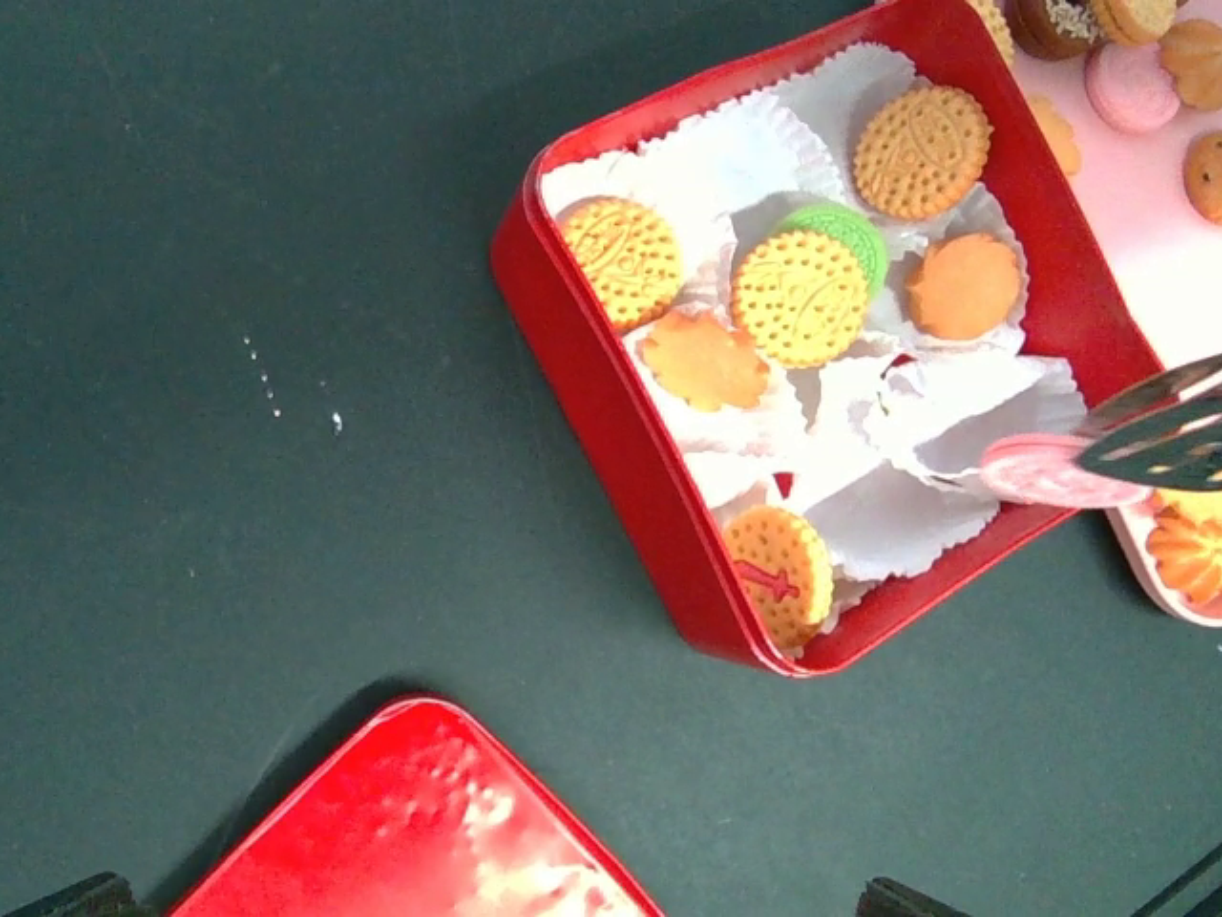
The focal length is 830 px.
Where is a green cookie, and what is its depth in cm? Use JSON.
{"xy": [829, 218], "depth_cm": 30.1}
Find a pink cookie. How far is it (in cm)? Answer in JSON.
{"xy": [1127, 77], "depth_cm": 35.7}
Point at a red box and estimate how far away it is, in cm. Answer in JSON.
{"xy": [1081, 329], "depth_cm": 30.2}
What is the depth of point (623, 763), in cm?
29.1
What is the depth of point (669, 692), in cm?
29.7
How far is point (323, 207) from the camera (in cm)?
29.2
